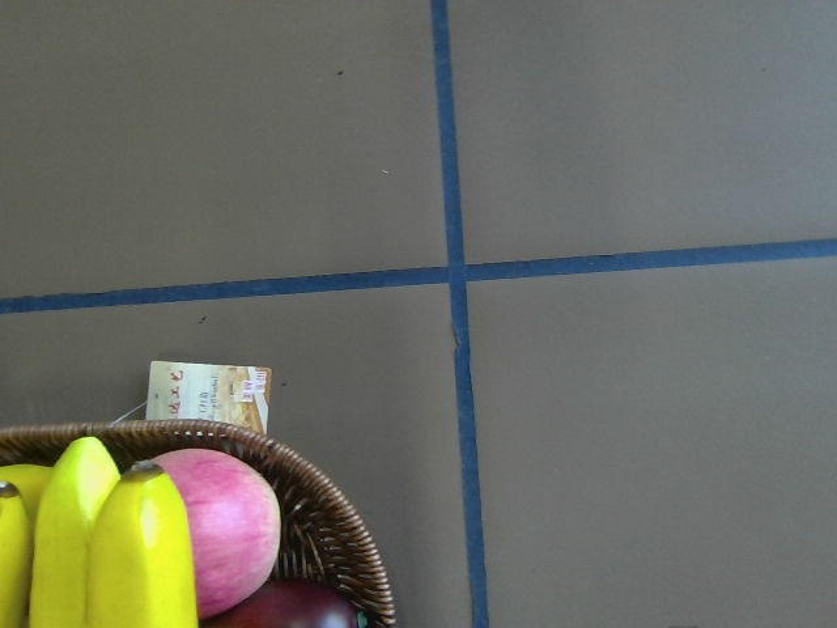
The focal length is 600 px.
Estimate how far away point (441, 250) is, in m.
0.364
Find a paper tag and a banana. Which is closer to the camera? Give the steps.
Paper tag: at (228, 393), depth ≈ 36.5 cm
Banana: at (140, 576), depth ≈ 24.3 cm
Depths: 24.3 < 36.5
Answer: banana
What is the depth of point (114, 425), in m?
0.330
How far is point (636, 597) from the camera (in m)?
0.346
